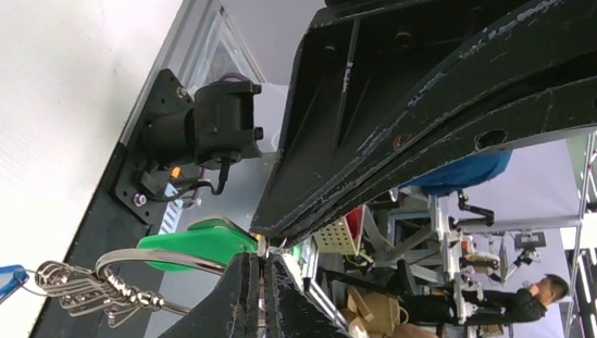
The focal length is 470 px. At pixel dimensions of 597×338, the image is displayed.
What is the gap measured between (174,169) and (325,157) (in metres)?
0.438

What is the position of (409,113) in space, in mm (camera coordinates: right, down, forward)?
(33, -16, 144)

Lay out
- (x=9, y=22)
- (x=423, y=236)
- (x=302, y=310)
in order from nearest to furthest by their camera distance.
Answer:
(x=302, y=310), (x=9, y=22), (x=423, y=236)

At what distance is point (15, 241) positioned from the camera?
368 millimetres

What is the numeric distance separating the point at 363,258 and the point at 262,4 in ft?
8.180

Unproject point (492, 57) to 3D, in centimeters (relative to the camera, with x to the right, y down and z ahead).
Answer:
(5.3, -3.1, 13.6)

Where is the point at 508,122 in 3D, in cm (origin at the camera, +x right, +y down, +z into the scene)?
(6.5, -1.4, 15.2)

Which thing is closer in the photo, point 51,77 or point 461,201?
point 51,77

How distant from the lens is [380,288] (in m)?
2.868

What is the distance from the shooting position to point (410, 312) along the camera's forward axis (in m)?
2.978

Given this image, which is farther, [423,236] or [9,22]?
[423,236]

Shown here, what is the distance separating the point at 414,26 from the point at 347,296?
9.773 ft

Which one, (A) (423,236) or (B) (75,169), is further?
(A) (423,236)

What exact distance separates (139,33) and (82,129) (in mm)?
160

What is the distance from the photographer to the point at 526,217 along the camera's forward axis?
118.52 inches

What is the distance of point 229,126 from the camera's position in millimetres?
468

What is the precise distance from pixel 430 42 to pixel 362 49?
0.87 inches

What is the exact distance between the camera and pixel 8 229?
36.4cm

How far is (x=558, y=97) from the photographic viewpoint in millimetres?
146

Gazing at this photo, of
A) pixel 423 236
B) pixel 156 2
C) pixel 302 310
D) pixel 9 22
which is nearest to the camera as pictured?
pixel 302 310

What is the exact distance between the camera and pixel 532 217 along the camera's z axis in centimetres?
301.1

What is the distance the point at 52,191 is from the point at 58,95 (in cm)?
9.2

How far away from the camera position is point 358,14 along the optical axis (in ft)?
0.547
